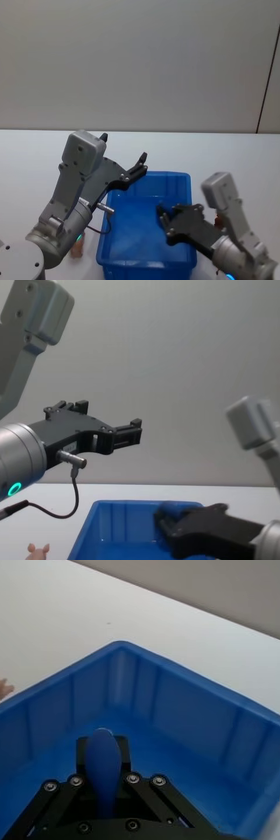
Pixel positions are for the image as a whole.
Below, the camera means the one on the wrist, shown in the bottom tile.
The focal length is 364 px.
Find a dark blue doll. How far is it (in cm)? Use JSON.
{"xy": [103, 764], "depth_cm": 14.8}
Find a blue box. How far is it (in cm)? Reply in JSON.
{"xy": [216, 699], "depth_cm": 28.3}
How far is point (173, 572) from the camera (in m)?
0.574
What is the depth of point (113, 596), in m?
0.582
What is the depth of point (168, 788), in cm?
13.6
